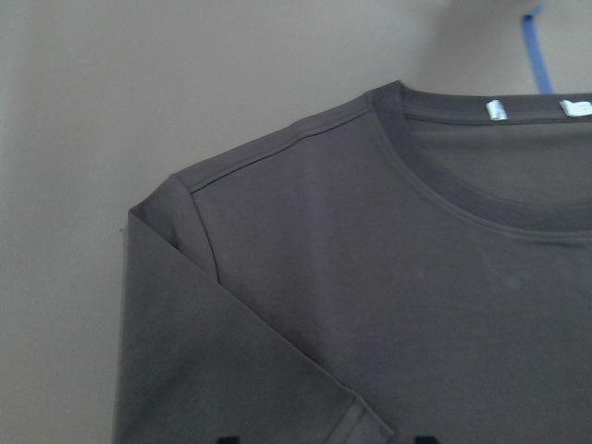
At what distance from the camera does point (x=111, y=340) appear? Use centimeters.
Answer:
22.4 centimeters
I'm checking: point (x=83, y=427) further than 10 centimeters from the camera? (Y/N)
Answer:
Y
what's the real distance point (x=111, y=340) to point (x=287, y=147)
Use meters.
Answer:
0.150 meters
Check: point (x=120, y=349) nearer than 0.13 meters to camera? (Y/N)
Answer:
N
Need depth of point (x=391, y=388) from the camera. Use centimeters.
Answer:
21.5 centimeters
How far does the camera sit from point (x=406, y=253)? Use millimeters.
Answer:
244 millimeters
